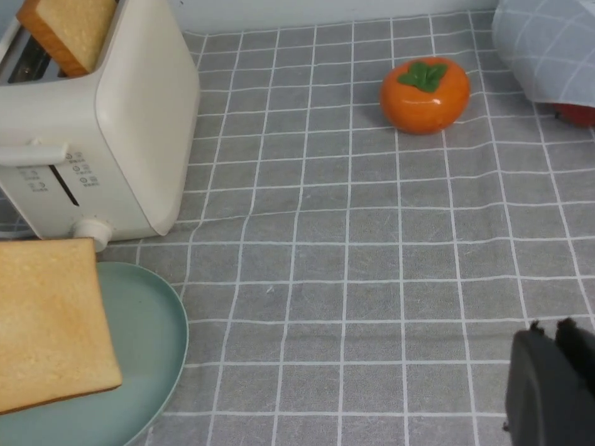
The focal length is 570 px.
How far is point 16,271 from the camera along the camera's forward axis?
0.404m

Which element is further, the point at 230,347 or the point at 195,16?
the point at 195,16

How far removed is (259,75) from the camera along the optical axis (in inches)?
27.56

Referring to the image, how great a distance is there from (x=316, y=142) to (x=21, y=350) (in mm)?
343

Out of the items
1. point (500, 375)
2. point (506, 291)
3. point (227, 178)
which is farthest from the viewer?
point (227, 178)

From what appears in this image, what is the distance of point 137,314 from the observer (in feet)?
1.647

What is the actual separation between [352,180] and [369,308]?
148 mm

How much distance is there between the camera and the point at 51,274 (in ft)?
1.372

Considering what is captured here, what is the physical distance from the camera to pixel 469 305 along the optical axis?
458mm

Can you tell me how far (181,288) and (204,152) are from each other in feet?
0.574

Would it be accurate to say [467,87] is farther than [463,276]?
Yes

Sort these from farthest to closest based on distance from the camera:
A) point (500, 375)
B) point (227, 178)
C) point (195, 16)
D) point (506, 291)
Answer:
1. point (195, 16)
2. point (227, 178)
3. point (506, 291)
4. point (500, 375)

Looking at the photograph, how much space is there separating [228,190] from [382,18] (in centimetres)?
32.4

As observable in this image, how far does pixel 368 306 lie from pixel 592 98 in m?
0.280

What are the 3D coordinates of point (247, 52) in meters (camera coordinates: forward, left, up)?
(0.733, 0.063, 0.217)

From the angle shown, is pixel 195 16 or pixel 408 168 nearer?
pixel 408 168

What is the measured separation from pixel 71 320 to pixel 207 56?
43.4 cm

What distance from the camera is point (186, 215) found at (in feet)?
1.890

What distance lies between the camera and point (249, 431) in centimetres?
42.6

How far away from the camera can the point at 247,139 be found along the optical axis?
2.073 ft

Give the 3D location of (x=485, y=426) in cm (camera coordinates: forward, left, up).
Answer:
(39.7, -13.4, -14.4)

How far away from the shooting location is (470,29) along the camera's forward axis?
2.255ft

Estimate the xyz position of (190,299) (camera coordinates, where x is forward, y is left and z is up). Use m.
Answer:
(0.509, 0.094, -0.068)
